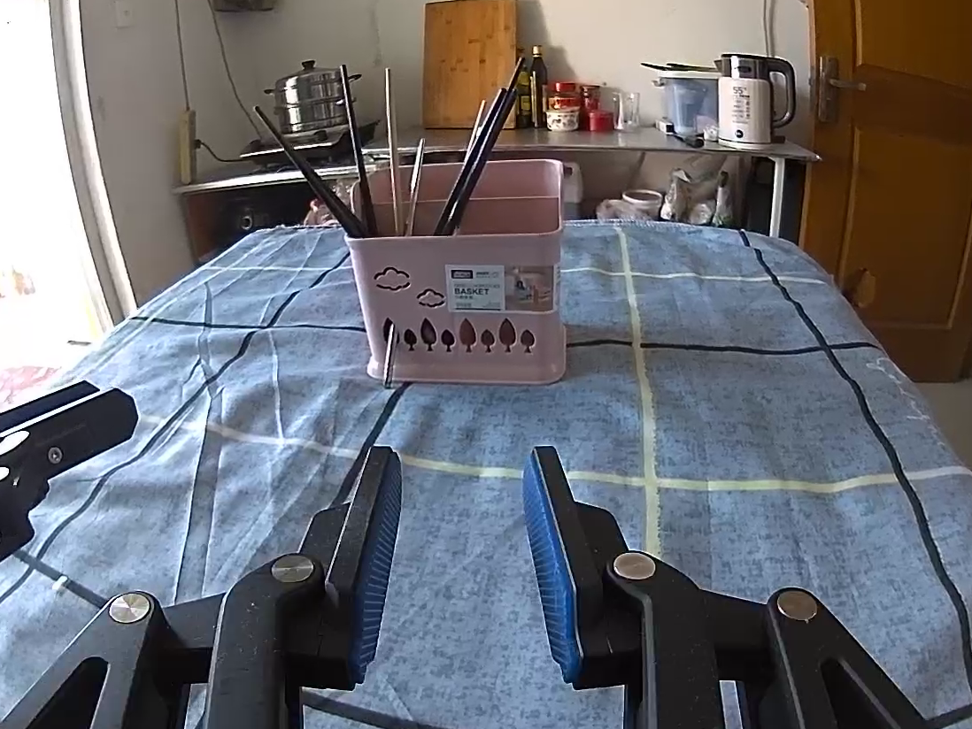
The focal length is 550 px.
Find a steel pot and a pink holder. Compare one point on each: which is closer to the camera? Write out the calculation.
Steel pot: at (311, 95), depth ≈ 147.7 cm
Pink holder: at (473, 303), depth ≈ 36.7 cm
Compare the depths: 36.7 < 147.7
Closer to the camera: pink holder
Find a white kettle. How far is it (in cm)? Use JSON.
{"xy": [744, 90], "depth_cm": 108.8}
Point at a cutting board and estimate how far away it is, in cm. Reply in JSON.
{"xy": [468, 39], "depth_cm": 156.0}
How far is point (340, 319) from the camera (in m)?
0.49
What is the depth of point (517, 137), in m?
1.45
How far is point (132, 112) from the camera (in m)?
1.31
